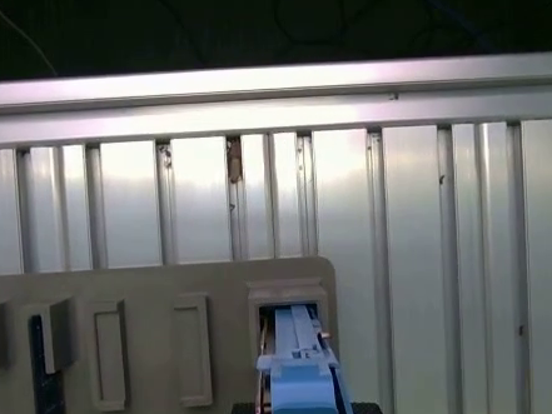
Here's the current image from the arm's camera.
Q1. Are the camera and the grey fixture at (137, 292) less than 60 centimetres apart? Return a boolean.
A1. True

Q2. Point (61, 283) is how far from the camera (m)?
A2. About 0.270 metres from the camera.

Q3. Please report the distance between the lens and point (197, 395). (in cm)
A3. 26.2 centimetres or so.

